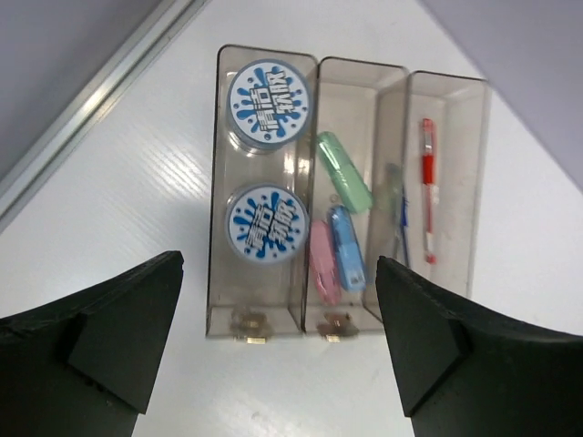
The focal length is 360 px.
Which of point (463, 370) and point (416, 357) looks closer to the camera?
point (463, 370)

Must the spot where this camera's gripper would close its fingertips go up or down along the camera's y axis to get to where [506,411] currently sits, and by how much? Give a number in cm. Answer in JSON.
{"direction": "down", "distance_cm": 1.7}

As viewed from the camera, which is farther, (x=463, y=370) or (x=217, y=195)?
(x=217, y=195)

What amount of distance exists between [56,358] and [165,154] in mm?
277

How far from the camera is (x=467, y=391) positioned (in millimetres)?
71

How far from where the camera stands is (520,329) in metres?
0.07

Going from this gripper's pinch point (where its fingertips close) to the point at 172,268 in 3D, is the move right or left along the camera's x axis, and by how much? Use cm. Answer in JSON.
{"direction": "left", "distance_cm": 4.0}

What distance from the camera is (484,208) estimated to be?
0.39 metres

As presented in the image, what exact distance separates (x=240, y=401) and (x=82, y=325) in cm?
32.2

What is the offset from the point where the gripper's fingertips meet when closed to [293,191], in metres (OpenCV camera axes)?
(0.008, -0.046, 0.196)

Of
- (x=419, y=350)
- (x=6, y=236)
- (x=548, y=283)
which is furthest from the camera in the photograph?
(x=548, y=283)

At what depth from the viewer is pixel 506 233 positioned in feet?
1.32

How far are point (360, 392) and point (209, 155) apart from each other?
0.967 feet

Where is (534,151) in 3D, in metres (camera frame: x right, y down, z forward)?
(0.275, -0.080, 0.401)

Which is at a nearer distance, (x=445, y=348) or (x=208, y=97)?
(x=445, y=348)

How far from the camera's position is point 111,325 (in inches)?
3.65

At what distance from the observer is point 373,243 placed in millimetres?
366

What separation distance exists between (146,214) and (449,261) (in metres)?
0.30

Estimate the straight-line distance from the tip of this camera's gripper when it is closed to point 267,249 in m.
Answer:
0.13

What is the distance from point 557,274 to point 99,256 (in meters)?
0.50

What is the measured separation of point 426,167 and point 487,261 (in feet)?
0.44

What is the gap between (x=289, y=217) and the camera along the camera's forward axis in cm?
27.7

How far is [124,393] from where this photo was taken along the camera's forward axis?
0.328 ft

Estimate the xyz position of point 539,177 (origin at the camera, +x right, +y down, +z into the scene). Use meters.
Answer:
(0.284, -0.051, 0.405)

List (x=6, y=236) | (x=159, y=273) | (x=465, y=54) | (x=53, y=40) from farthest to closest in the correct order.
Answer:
(x=465, y=54), (x=6, y=236), (x=53, y=40), (x=159, y=273)

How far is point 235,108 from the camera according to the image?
0.26 meters

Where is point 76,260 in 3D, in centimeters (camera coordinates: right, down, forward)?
(-19.3, 3.5, 31.9)
